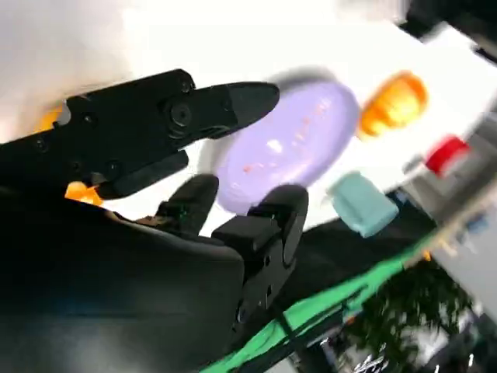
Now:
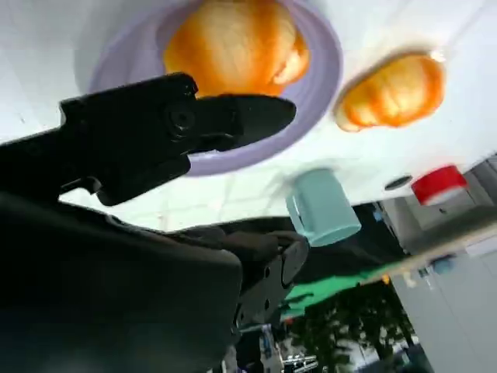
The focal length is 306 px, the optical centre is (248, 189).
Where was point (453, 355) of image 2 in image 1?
out of view
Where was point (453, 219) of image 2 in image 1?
[472, 180]
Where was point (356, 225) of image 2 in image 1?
[394, 209]
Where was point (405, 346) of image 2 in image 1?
[470, 320]
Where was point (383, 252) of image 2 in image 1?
[418, 229]
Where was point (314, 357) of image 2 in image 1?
[382, 358]
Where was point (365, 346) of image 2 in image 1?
[429, 331]
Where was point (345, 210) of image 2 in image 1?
[380, 200]
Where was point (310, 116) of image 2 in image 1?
[341, 141]
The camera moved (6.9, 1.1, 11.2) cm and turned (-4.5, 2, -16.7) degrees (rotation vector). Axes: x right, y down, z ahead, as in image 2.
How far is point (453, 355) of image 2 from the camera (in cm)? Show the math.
In image 1: out of view, so can't triangulate
Estimated depth ≈ 195.6 cm
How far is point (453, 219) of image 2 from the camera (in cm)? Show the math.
In image 1: (472, 180)
Lens distortion: small
Without the rotation = (472, 180) rotated by (4.5, -2, 16.7) degrees = (452, 218)
Disparity in x = 452 - 453 = -1 px, too small to triangulate
Estimated depth ≈ 165.1 cm
